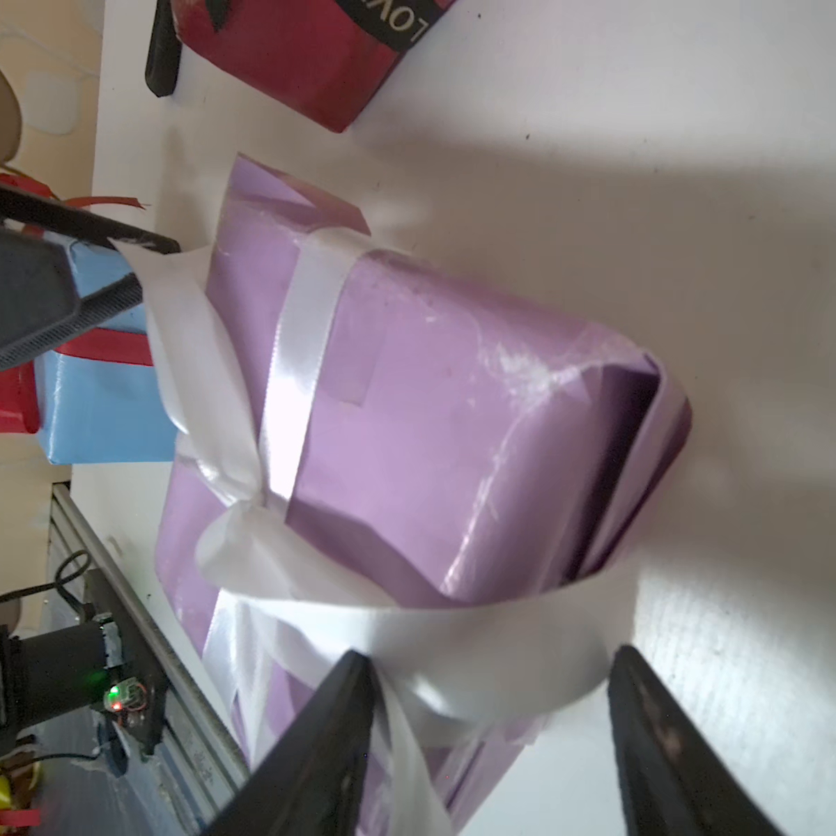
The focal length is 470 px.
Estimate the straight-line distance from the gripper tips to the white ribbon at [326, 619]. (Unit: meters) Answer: 0.034 meters
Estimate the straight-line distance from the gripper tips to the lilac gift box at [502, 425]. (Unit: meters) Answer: 0.049 meters
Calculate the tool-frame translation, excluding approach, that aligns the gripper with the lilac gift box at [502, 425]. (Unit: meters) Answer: right: 0.003 meters, then up: 0.047 meters
